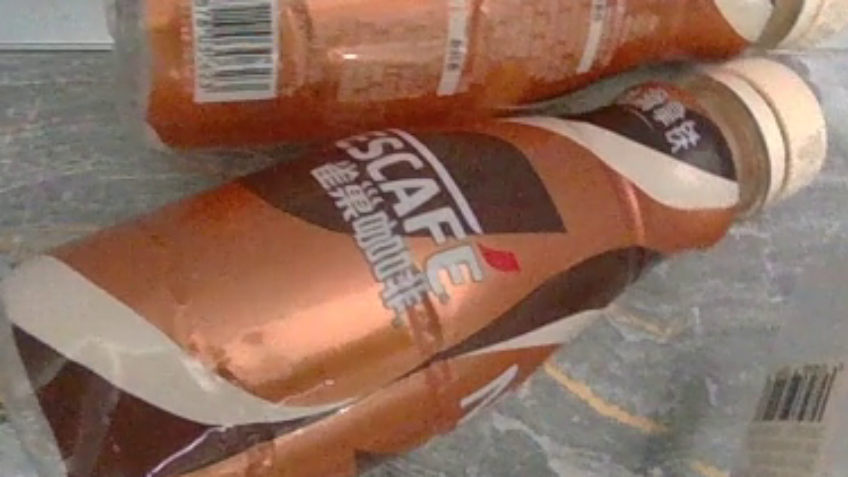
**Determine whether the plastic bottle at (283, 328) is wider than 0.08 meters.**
Nope.

